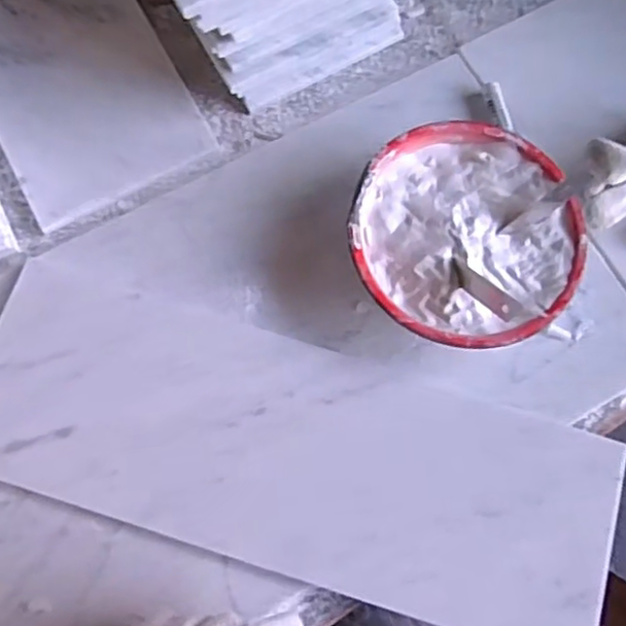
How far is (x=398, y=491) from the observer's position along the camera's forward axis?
0.48 m

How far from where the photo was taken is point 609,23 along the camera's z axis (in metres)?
0.59

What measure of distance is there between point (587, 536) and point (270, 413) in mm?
233

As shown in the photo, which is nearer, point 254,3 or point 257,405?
point 254,3

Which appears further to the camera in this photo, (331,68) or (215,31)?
(331,68)

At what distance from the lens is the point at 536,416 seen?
49.8cm

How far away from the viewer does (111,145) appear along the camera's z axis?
55.1 centimetres

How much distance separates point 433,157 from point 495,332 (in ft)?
0.47

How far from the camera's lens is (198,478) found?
0.48 meters

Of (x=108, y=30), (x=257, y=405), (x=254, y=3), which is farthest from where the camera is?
(x=108, y=30)

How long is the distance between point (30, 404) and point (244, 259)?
180 mm

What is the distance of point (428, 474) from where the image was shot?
48.1cm

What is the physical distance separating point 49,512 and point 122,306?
14.7 cm

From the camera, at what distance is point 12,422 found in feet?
1.58

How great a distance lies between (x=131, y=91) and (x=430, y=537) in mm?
415

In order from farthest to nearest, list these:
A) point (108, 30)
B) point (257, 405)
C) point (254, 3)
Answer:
point (108, 30)
point (257, 405)
point (254, 3)

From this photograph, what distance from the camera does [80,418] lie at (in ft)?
1.59

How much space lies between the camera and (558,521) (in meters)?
0.48

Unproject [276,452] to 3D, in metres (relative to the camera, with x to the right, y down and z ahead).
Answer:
(-0.025, 0.096, 0.485)

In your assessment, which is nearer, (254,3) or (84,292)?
(254,3)

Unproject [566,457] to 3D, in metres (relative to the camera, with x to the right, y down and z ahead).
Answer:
(0.180, 0.101, 0.487)

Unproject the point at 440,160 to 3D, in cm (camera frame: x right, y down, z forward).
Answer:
(9.8, -11.7, 51.4)

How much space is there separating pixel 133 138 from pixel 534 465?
0.40 m
